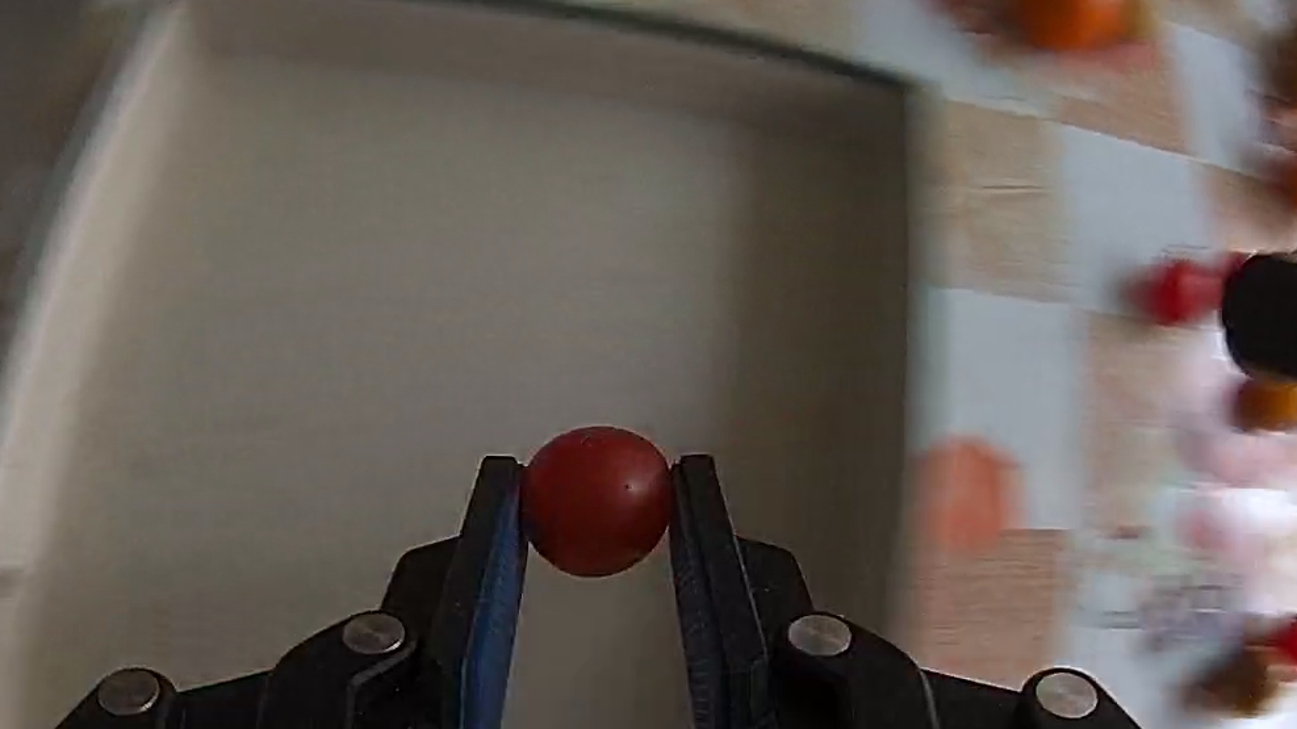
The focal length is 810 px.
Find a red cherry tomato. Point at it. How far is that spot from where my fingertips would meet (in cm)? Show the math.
Where the fingertips would meet: at (598, 482), depth ~ 13.1 cm
Red cherry tomato: at (594, 498), depth ~ 10.9 cm
Ahead = object depth - fingertip depth = 10.9 - 13.1 = -2.2 cm
Right of the fingertips ~ 0.0 cm
Down from the fingertips ~ -0.3 cm
Total distance = sqrt(ahead**2 + right**2 + down**2) = sqrt((-2.2)**2 + 0.0**2 + (-0.3)**2) = 2.2 cm
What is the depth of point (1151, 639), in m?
0.17
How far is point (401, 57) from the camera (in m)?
0.21
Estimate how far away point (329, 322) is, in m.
0.19
